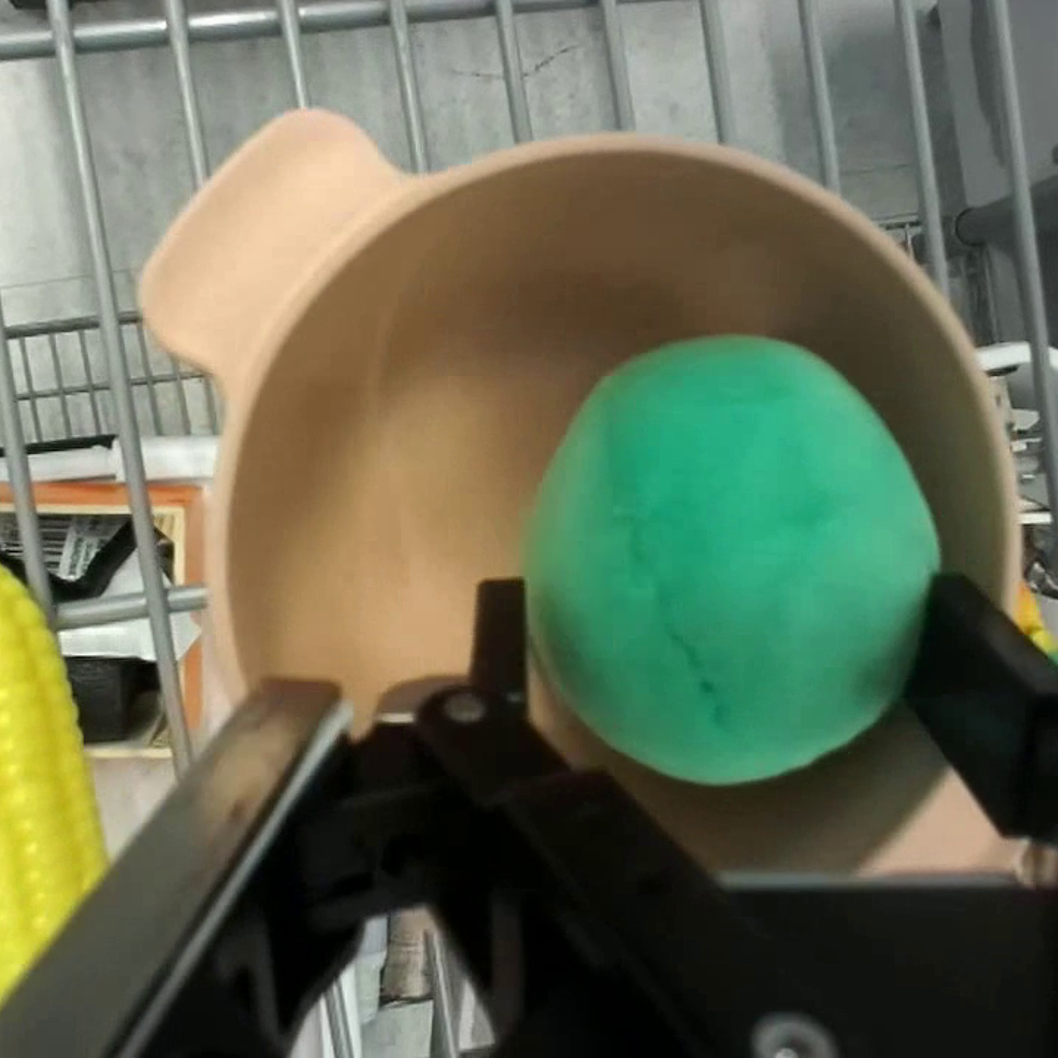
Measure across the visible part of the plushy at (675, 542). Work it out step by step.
Real span ≈ 6.0 cm
Edge pixels: (537, 500), (919, 618)
Span in pixels = √((919 − 537)² + (618 − 500)²) = 400 px
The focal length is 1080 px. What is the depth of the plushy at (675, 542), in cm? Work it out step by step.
Depth = focal length × real span ÷ span in pixels = 1080 × 6.0 ÷ 400 = 16.2 cm
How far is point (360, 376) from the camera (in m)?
0.185
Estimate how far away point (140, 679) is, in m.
0.566
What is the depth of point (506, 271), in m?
0.180
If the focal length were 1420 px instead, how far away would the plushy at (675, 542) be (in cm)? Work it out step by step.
Depth = focal length × real span ÷ span in pixels = 1420 × 6.0 ÷ 400 = 21.3 cm
